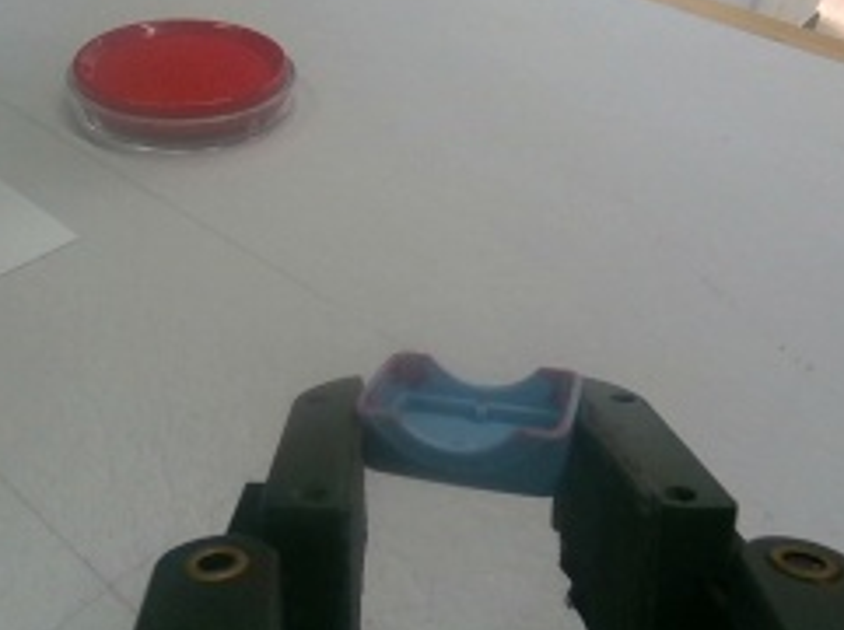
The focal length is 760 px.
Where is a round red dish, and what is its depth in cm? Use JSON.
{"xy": [180, 82], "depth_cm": 26.5}
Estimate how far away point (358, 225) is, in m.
0.234
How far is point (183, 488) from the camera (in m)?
0.163
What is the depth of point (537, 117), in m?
0.292
